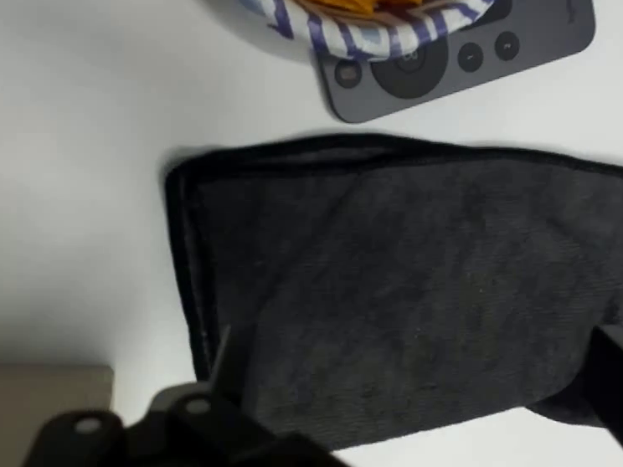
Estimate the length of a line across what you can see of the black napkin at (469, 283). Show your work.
Real size ≈ 14.0 cm
Endpoints: (456, 145), (483, 415)
Apparent size = √((483 - 456)² + (415 - 145)²) = 271 px
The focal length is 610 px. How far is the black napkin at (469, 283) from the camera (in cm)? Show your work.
Distance from the camera = focal length × real size / apparent size = 610 × 14.0 / 271 = 31.5 cm
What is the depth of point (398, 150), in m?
0.294
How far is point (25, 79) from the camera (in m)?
0.252
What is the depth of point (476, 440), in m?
0.344
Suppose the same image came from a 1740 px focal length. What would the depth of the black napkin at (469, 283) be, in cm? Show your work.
Distance from the camera = focal length × real size / apparent size = 1740 × 14.0 / 271 = 89.9 cm
